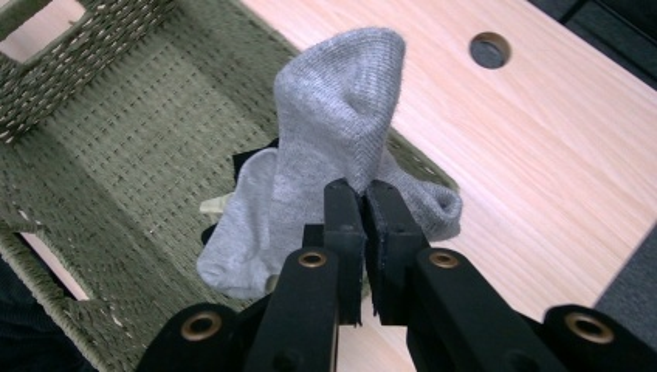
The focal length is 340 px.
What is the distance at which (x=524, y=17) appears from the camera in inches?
15.79

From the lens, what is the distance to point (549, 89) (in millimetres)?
382

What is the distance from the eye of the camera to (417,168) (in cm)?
25.8

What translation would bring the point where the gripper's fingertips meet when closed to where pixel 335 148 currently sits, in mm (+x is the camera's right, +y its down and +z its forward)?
(-6, -20, 4)

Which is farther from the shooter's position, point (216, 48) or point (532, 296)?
point (216, 48)

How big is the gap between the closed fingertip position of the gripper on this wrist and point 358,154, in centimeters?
1.7

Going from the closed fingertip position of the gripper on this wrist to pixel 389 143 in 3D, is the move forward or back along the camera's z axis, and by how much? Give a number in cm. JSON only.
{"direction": "forward", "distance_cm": 14.8}

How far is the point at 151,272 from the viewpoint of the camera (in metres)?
0.342

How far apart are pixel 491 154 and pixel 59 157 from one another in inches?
18.73

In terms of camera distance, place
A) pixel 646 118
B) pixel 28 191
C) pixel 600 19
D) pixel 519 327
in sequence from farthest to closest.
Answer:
pixel 600 19 > pixel 646 118 > pixel 28 191 > pixel 519 327

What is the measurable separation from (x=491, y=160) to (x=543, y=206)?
0.071m

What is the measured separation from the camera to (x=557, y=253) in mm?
346

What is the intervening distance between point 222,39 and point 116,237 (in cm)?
24.4

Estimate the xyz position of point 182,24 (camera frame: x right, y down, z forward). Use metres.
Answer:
(-0.175, -0.194, 0.401)

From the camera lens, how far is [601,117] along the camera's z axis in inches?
14.77

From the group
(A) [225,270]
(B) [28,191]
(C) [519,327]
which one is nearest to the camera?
(C) [519,327]

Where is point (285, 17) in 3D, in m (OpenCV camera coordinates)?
(-0.051, -0.203, 0.406)

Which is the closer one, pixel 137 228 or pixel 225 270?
pixel 225 270

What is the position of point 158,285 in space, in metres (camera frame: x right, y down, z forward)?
(-0.171, 0.102, 0.339)

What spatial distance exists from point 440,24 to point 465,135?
142 mm

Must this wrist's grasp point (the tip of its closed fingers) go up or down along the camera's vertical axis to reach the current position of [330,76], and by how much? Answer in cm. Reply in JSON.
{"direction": "up", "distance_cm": 4.2}

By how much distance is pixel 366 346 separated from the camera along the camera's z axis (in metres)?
0.330

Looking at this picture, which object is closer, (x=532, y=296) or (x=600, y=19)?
(x=532, y=296)

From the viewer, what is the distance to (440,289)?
6.3 cm

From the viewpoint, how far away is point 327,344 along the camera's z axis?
0.165 feet

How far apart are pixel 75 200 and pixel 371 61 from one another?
0.387 m

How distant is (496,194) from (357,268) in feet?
1.079
